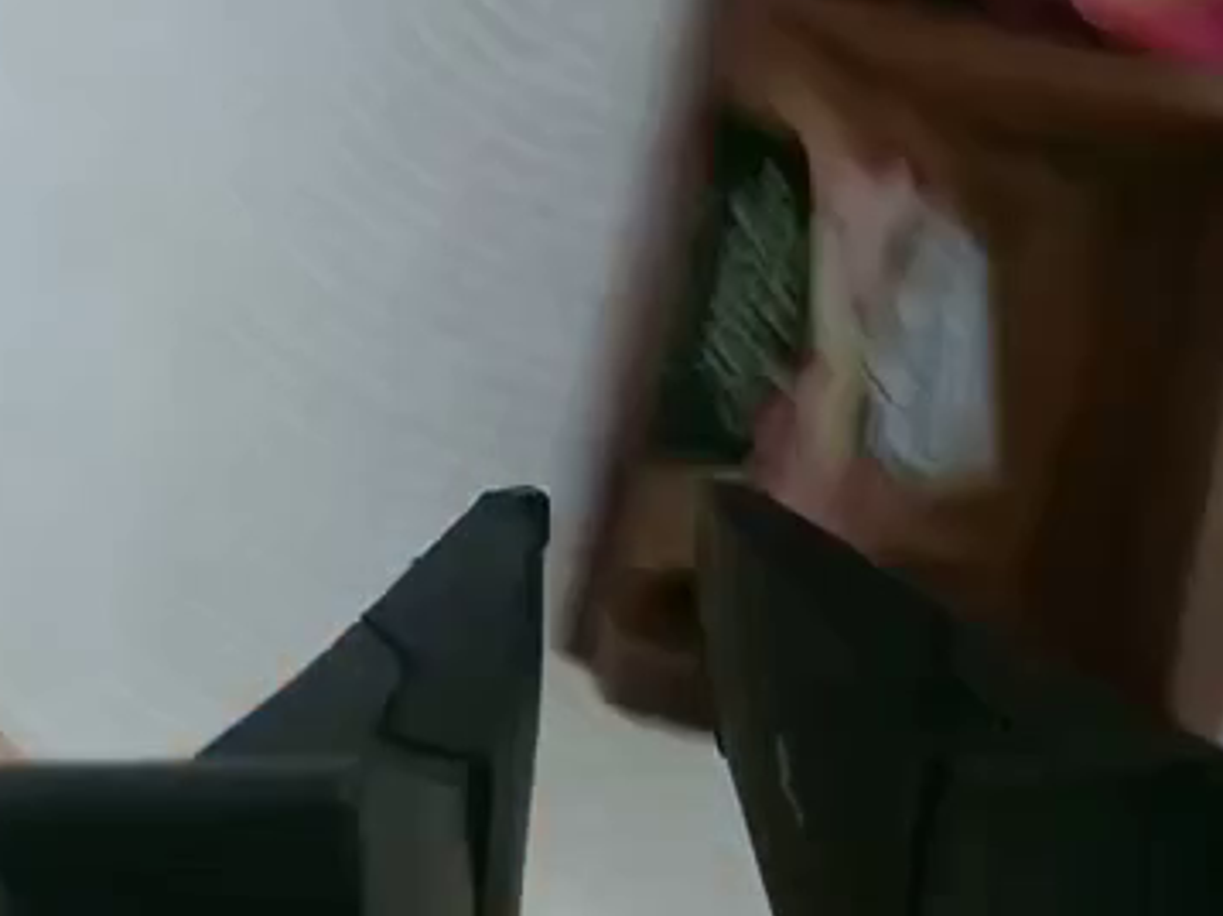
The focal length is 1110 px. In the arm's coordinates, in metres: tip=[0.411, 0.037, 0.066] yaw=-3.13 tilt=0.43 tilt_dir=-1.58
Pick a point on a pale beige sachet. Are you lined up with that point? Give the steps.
Pale beige sachet: at (872, 326)
Going straight down, the gripper lands at: (565, 471)
Gap right in the image: about 0.036 m
Gap up in the image: about 0.021 m
Image right, in the arm's axes = (cos(yaw), sin(yaw)) = (cos(-3.13), sin(-3.13)) = (-1.000, -0.012)
Image up, in the arm's axes = (-sin(yaw), cos(yaw)) = (0.012, -1.000)
Move = gap right * image right + gap up * image up = 0.036 * (-1.000, -0.012) + 0.021 * (0.012, -1.000) = (-0.036, -0.021) m
New position = tip + move = (0.411, 0.037) + (-0.036, -0.021) = (0.375, 0.016) m
Length of the move = sqrt((-0.036)^2 + (-0.021)^2) = 0.042 m
Lined up (within 0.02 m)? 0.042 >= 0.02, so no
